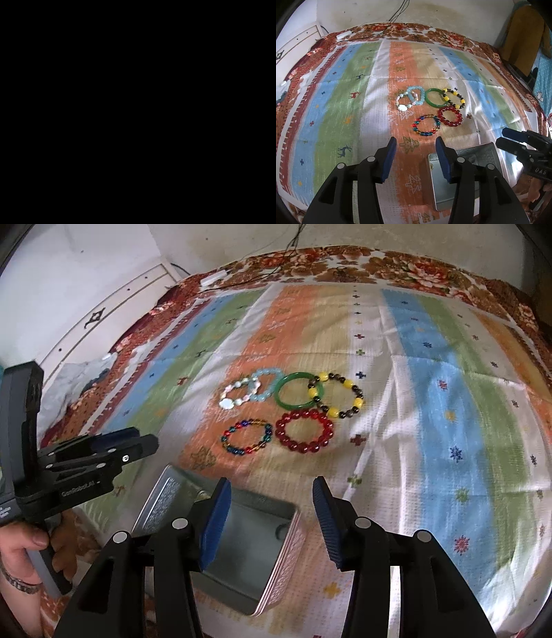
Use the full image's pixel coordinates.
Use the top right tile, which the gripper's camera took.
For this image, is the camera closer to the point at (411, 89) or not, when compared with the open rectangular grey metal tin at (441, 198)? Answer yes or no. no
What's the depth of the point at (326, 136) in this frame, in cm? 17.6
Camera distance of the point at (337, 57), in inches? 15.0
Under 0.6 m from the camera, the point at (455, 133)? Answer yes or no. yes
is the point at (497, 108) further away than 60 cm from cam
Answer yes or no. no
